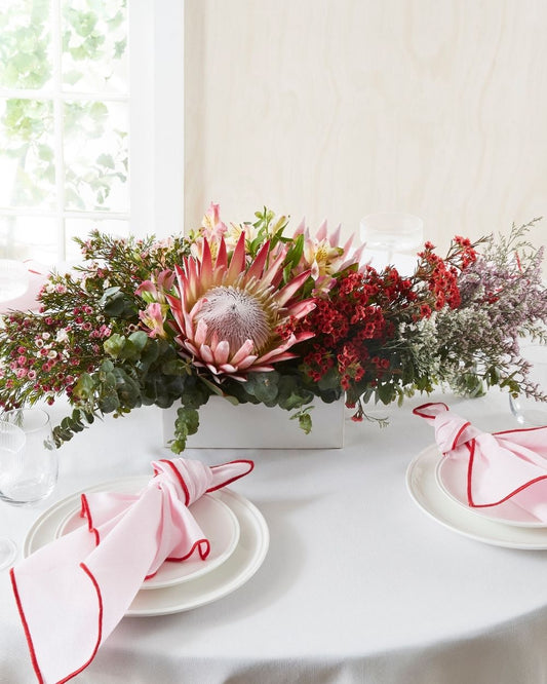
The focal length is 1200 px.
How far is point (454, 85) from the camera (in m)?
3.101
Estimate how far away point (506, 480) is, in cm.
143.5
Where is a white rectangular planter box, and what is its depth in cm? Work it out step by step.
Pixel: (261, 427)
Opposite edges: (164, 425), (343, 427)
Size in pixels = √((343 − 164)² + (427 − 425)²) = 179 px
Real size ≈ 23.4 cm
Distance = focal length × real size / size in pixels = 1200 × 23.4 / 179 = 156.9 cm
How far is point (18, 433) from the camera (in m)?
1.345
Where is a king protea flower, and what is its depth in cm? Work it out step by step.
Pixel: (236, 310)
Opposite edges: (168, 295), (312, 333)
Size in pixels = √((312 − 168)² + (333 − 295)²) = 149 px
Real size ≈ 18.4 cm
Distance = focal length × real size / size in pixels = 1200 × 18.4 / 149 = 148.2 cm
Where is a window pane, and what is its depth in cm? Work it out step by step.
Pixel: (95, 156)
Opposite edges: (94, 102), (96, 210)
Size in pixels = √((96 − 94)² + (210 − 102)²) = 108 px
Real size ≈ 29.9 cm
Distance = focal length × real size / size in pixels = 1200 × 29.9 / 108 = 332.2 cm
